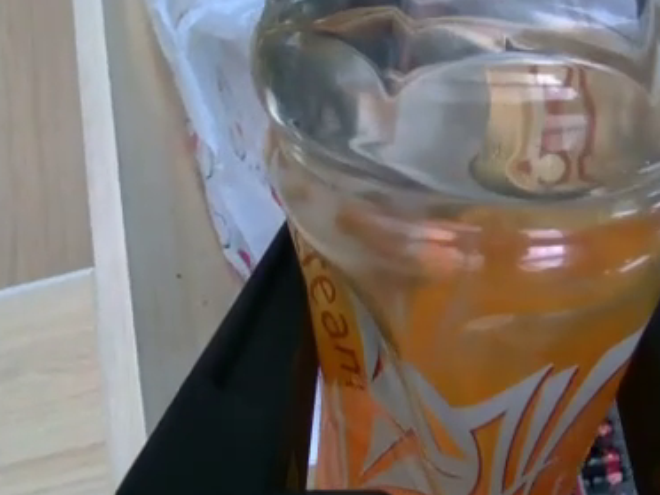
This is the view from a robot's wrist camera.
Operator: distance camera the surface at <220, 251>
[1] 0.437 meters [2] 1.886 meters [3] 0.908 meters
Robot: 1
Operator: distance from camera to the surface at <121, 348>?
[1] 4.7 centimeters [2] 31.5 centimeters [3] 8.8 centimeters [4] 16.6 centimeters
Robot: 2
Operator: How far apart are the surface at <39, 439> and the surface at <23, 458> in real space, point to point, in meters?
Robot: 0.011 meters
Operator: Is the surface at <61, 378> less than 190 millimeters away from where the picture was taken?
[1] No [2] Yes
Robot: 1
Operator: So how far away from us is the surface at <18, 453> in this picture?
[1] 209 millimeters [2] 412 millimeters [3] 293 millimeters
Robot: 3
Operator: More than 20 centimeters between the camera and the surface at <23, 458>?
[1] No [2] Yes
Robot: 2
